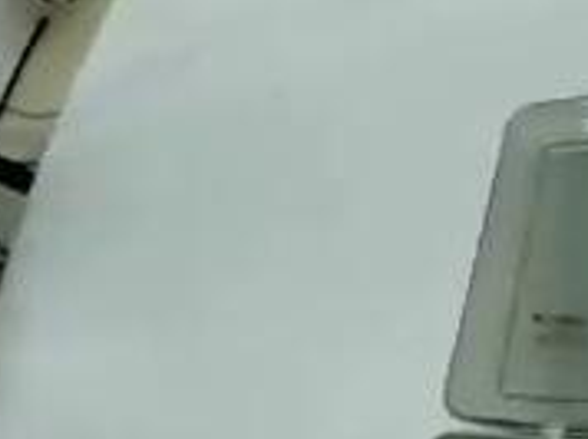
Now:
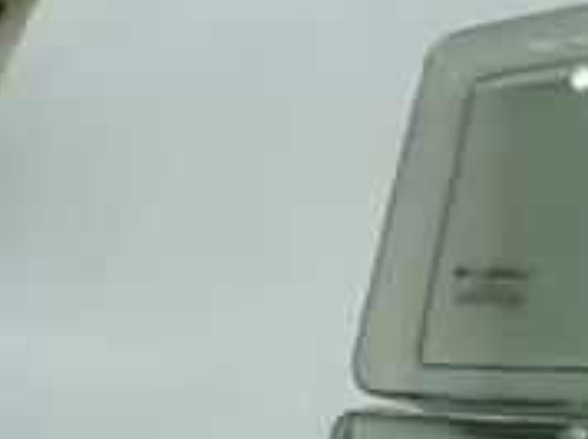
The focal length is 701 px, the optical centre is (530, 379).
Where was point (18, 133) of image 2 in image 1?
[87, 157]
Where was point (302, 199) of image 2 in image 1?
[383, 241]
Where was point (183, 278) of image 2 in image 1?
[266, 307]
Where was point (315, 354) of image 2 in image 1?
[397, 381]
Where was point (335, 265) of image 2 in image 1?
[415, 303]
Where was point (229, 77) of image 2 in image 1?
[308, 121]
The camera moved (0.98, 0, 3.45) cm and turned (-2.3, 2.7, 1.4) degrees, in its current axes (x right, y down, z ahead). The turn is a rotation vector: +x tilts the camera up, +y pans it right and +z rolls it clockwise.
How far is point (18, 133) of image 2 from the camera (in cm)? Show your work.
Same point in image 1: (87, 157)
Lens distortion: too large to triangulate
Depth ~ 45.9 cm
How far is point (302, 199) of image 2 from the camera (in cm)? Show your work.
Same point in image 1: (383, 241)
Lens distortion: too large to triangulate
Depth ~ 25.9 cm
